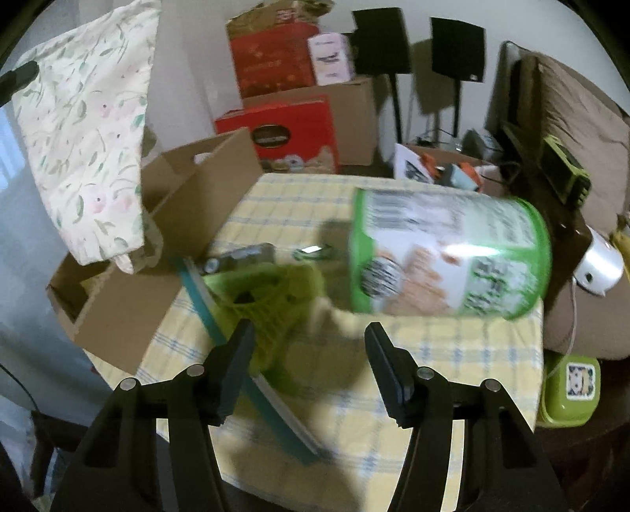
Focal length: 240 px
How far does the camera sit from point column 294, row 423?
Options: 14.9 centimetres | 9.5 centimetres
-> 14.9 centimetres
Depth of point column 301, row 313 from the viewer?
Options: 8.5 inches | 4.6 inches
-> 8.5 inches
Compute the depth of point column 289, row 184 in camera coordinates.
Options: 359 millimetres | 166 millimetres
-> 359 millimetres
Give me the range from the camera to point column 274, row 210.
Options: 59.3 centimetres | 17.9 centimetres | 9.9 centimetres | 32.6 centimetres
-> 32.6 centimetres
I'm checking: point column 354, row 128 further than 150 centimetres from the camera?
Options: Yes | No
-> No
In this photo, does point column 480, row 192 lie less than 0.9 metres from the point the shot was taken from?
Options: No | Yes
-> Yes
